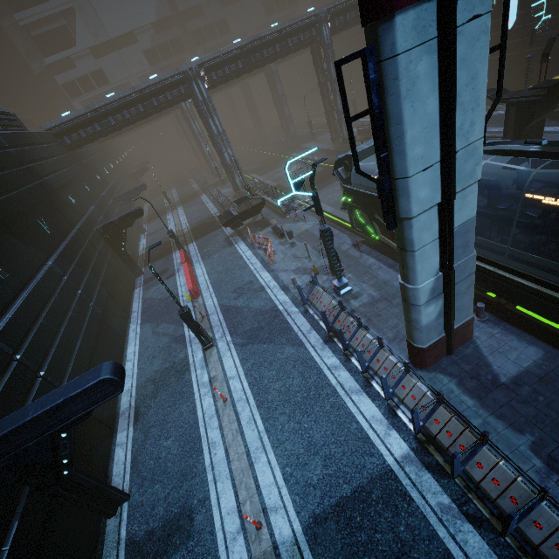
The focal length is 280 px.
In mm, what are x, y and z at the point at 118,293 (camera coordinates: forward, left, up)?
(19328, 11144, -997)

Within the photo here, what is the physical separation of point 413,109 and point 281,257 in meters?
13.4

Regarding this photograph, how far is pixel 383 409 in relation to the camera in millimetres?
8711

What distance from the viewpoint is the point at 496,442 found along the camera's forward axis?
7.14m

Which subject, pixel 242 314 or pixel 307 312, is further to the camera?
pixel 242 314

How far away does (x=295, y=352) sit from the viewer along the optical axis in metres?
11.6

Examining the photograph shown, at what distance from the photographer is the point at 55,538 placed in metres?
7.50

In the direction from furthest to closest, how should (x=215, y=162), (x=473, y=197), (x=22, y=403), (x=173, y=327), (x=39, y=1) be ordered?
(x=39, y=1), (x=215, y=162), (x=173, y=327), (x=22, y=403), (x=473, y=197)

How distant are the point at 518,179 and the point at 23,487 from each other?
54.5 ft

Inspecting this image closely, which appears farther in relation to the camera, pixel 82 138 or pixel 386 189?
pixel 82 138

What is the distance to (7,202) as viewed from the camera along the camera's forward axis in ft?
42.1

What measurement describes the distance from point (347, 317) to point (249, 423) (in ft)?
17.6

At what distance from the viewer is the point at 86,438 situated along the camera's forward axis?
33.5 ft

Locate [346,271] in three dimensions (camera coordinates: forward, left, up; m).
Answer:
(14.62, -3.50, 0.43)

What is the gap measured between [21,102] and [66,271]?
2877 inches

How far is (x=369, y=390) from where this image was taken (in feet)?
30.5

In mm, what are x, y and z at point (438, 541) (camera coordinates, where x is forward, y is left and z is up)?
(6172, -3520, -5796)

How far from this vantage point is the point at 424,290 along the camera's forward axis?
7266mm

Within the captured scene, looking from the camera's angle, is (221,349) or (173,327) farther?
(173,327)

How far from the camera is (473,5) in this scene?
14.7ft

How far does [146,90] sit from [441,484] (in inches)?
1350

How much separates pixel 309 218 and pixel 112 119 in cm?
1927

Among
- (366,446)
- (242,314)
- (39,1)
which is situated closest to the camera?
(366,446)
